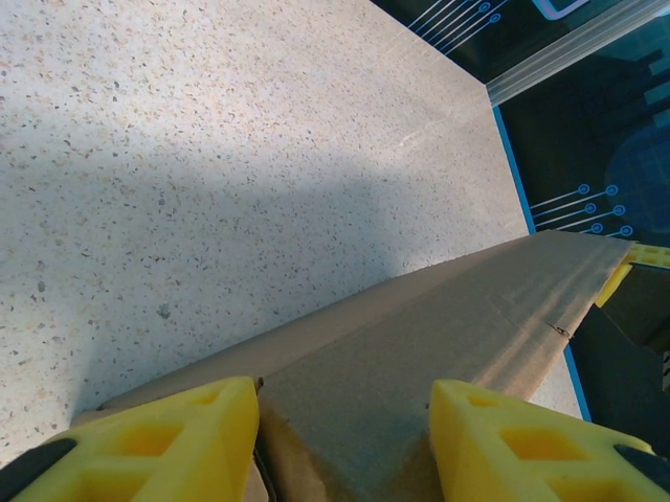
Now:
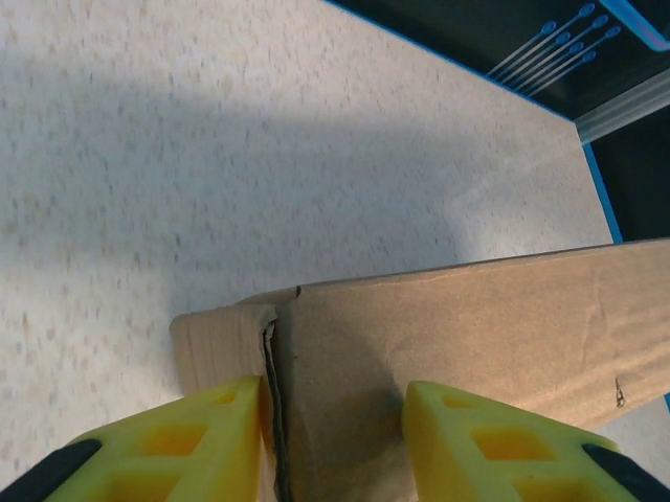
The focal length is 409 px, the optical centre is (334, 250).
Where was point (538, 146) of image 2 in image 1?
[453, 96]
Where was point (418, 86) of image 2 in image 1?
[344, 19]
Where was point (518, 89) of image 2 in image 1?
[436, 46]
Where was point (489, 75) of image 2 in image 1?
[409, 28]
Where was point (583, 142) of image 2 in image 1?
[493, 105]
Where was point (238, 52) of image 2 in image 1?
out of view
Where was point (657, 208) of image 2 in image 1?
[552, 160]
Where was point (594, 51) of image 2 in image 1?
[499, 13]
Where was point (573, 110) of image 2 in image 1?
[484, 75]
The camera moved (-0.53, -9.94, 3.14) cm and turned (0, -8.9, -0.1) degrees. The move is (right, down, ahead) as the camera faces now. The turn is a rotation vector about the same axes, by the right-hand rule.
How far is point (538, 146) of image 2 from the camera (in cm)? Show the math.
Same point in image 1: (453, 96)
Lens distortion: small
Without the rotation = (453, 96) rotated by (0, 8.9, 0.1) degrees = (526, 87)
Parallax in y = 87 - 146 = -59 px
Pixels from centre = 87 - 250 = -163 px
Depth = (focal length * move down - pixels from centre * move ahead) / parallax = (409 * (-9.94) - (-163) * 3.14) / (-59) = (-4065.46 - (-511.82)) / (-59) = -3553.64 / (-59) = 60.2 cm
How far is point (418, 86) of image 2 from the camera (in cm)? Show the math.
Same point in image 1: (344, 19)
Lens distortion: small
Without the rotation = (344, 19) rotated by (0, 8.9, 0.1) degrees = (409, 15)
Parallax in y = 15 - 86 = -71 px
Pixels from centre = 15 - 250 = -235 px
Depth = (focal length * move down - pixels from centre * move ahead) / parallax = (409 * (-9.94) - (-235) * 3.14) / (-71) = (-4065.46 - (-737.9)) / (-71) = -3327.56 / (-71) = 46.9 cm
